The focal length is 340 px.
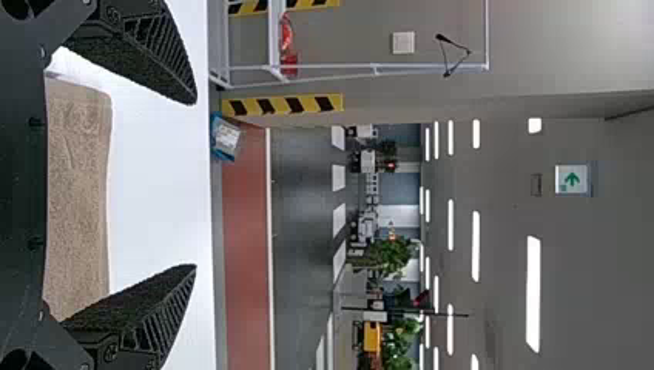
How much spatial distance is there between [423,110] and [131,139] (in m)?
2.079

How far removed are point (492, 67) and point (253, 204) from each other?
206.7 centimetres

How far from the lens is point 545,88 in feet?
5.983

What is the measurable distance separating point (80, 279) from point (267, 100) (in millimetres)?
1951

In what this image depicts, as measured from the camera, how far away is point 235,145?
2088 millimetres

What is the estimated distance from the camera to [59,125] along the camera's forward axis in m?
0.252

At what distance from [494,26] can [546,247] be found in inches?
102.29

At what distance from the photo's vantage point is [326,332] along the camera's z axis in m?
5.886

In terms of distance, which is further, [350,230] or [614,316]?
[350,230]

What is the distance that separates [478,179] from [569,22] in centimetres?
454.5

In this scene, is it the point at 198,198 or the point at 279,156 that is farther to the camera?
the point at 279,156

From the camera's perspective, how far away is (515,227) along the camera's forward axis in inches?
169.10

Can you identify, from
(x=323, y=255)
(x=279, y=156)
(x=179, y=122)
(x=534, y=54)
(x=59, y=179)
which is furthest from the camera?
(x=323, y=255)

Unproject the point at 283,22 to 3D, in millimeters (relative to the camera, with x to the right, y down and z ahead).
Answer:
(-245, -897, 1847)

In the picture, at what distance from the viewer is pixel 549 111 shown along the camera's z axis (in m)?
2.264

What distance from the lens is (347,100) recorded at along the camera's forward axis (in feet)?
6.686

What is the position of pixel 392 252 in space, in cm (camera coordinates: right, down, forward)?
(184.8, 194.0, 945.8)

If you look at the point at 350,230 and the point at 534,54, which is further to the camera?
the point at 350,230

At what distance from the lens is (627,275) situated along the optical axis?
2312mm

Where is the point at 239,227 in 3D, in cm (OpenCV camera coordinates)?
(-69.5, 34.9, 266.0)

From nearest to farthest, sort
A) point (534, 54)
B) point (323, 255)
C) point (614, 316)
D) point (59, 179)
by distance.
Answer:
point (59, 179) → point (534, 54) → point (614, 316) → point (323, 255)

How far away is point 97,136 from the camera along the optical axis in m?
0.282

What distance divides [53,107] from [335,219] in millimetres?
6991
